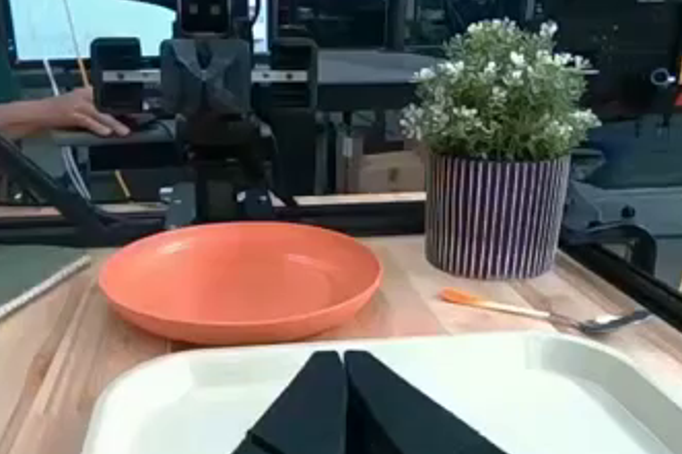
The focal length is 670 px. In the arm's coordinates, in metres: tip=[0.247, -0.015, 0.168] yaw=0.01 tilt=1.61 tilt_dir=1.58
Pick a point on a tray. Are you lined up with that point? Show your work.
Tray: at (549, 393)
Going straight down, the gripper lands: below the image
Error right in the image ≈ 0.178 m
Error up in the image ≈ 0.323 m
Image right, in the arm's axes = (cos(yaw), sin(yaw)) = (cos(0.01), sin(0.01)) = (1.000, 0.010)
Image up, in the arm's axes = (-sin(yaw), cos(yaw)) = (-0.010, 1.000)
Move = error right · image right + error up · image up = 0.178 · (1.000, 0.010) + 0.323 · (-0.010, 1.000) = (0.175, 0.325) m
Target = tip + move = (0.247, -0.015) + (0.175, 0.325) = (0.422, 0.310) m
Distance to move = √(0.175² + 0.325²) = 0.369 m
Lined up (within 0.02 m)? 0.369 ≥ 0.02, so no
